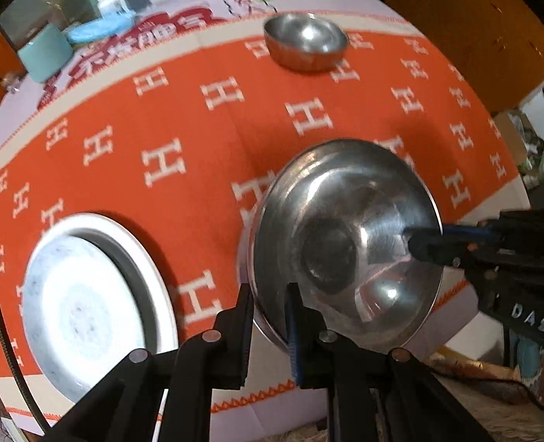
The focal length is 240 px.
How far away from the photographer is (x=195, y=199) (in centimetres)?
22.5

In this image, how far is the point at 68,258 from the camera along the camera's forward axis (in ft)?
0.581

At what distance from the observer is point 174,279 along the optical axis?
0.670 ft

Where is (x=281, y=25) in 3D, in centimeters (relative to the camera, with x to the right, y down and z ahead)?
(1.6, -26.4, 24.2)

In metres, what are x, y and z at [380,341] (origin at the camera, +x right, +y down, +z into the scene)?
(0.071, 0.076, 0.128)

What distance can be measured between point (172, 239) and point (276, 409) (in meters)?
0.196

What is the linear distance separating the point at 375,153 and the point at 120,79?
0.370 meters

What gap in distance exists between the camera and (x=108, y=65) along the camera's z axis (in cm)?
27.8

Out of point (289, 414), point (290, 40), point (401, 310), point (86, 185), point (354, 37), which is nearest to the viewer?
point (401, 310)

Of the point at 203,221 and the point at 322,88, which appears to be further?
the point at 322,88

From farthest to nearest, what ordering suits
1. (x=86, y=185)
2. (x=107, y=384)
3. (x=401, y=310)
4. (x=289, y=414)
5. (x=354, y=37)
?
(x=354, y=37), (x=86, y=185), (x=289, y=414), (x=401, y=310), (x=107, y=384)

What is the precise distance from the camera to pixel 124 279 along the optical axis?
0.574ft

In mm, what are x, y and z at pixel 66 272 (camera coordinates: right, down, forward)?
(-216, 52, 177)

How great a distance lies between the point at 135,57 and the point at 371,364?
468mm

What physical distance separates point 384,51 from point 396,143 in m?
0.223

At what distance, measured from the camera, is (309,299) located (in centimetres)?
15.3

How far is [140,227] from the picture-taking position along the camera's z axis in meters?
0.214

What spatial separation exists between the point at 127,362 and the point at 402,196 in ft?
0.580

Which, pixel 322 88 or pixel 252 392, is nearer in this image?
pixel 252 392

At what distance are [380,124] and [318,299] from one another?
0.234 meters

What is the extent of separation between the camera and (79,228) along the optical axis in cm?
19.1

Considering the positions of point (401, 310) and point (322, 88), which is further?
point (322, 88)

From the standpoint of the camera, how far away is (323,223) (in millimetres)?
163
